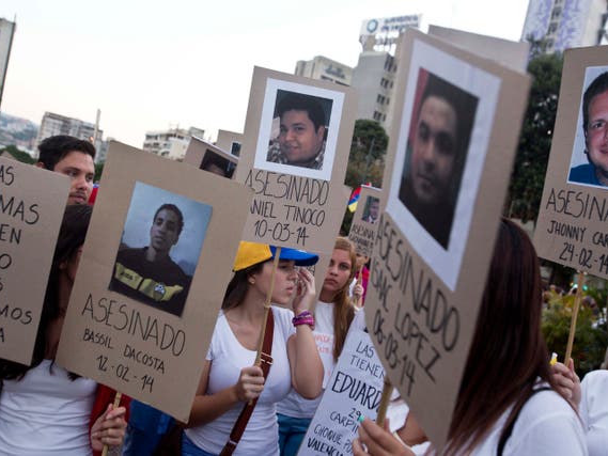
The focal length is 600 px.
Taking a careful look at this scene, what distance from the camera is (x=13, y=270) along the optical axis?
218cm

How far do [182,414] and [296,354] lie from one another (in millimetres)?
1019

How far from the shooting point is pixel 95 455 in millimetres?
2414

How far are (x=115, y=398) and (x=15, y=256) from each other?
2.14ft

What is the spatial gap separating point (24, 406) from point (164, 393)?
60 centimetres

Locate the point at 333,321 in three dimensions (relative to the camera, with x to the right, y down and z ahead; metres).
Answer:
(0.20, 0.64, 4.08)

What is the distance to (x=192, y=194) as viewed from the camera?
2178 millimetres

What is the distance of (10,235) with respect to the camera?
2.17 m

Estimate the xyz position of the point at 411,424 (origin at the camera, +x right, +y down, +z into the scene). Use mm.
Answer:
(336, 612, 1870)

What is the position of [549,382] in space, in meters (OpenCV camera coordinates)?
(0.64, 0.40, 1.57)

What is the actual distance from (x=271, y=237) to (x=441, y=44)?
6.30 feet

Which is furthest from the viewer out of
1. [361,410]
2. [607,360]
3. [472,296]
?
[607,360]

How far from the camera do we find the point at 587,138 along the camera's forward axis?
2525 mm

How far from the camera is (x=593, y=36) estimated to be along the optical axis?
7015 cm

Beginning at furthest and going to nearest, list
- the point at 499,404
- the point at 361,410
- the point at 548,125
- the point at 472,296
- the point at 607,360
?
the point at 548,125 > the point at 607,360 > the point at 361,410 > the point at 499,404 > the point at 472,296

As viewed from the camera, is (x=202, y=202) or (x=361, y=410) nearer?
(x=202, y=202)

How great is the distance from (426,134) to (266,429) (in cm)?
209

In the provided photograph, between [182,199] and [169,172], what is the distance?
0.11 meters

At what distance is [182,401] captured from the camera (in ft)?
6.98

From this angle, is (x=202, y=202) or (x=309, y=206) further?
(x=309, y=206)

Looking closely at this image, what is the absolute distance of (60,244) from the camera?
2.39 m

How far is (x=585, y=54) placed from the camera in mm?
2512

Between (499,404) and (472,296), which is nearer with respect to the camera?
(472,296)
